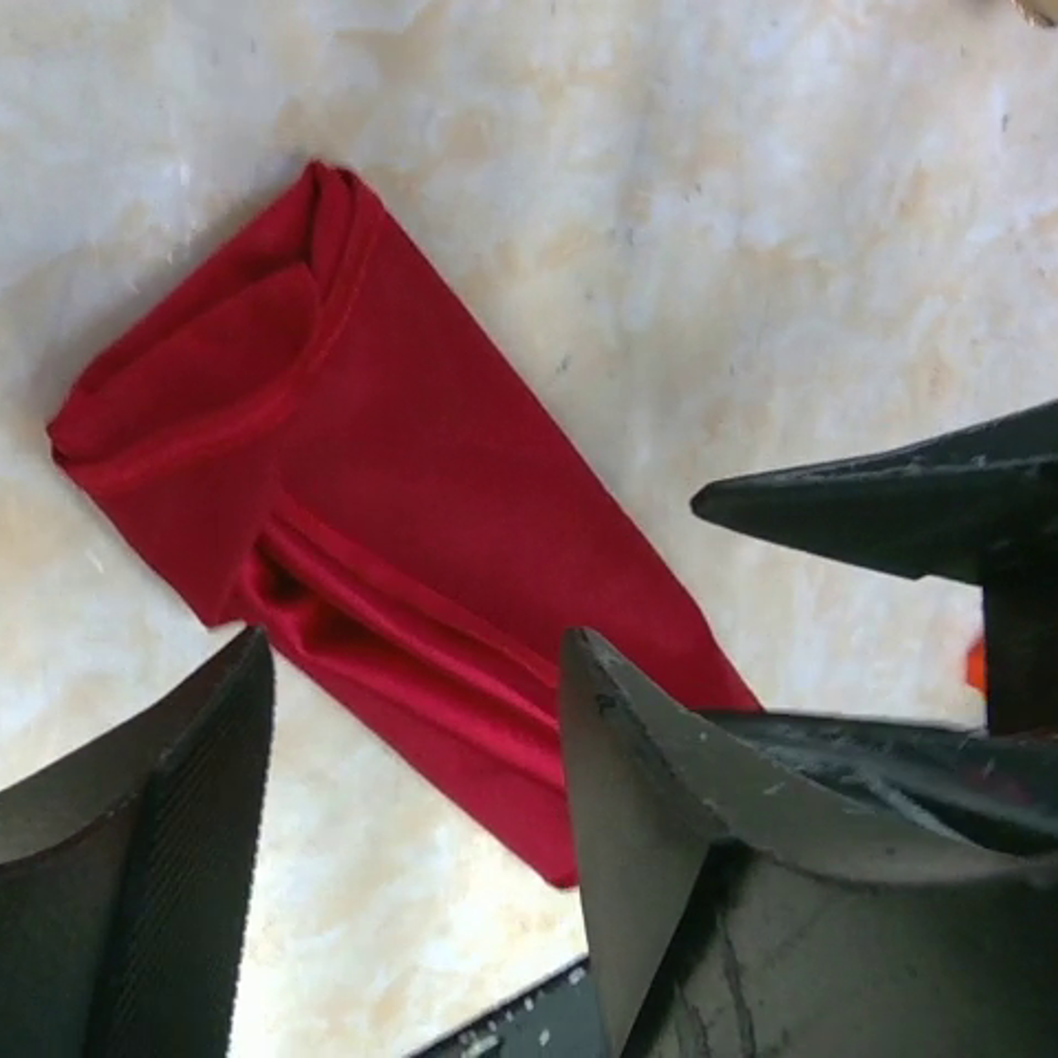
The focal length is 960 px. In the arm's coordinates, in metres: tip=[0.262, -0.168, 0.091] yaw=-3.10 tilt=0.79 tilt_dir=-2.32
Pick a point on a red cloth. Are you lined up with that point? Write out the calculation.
Red cloth: pixel (307, 439)
Spot straight below the gripper: (236, 536)
Error right in the image ≈ 0.021 m
Error up in the image ≈ 0.016 m
Image right, in the arm's axes = (cos(yaw), sin(yaw)) = (cos(-3.10), sin(-3.10)) = (-0.999, -0.042)
Image up, in the arm's axes = (-sin(yaw), cos(yaw)) = (0.042, -0.999)
Move = error right · image right + error up · image up = 0.021 · (-0.999, -0.042) + 0.016 · (0.042, -0.999) = (-0.020, -0.017) m
Target = tip + move = (0.262, -0.168) + (-0.020, -0.017) = (0.242, -0.185) m
Length of the move = √((-0.020)² + (-0.017)²) = 0.026 m
Lined up (within 0.02 m)? 0.026 ≥ 0.02, so no
